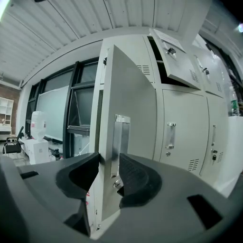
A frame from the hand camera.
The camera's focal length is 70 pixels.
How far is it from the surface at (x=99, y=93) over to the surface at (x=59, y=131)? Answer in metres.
Around 1.506 m, point to point.
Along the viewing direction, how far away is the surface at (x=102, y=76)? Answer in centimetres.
I'd estimate 31.9 cm.
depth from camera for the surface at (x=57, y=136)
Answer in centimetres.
About 115.8 cm from the camera.
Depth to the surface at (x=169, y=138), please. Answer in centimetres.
I'd say 27.7 cm.
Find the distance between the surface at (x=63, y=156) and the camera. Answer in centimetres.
Roughly 101.7 cm from the viewpoint.
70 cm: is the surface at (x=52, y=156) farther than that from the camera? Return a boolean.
true
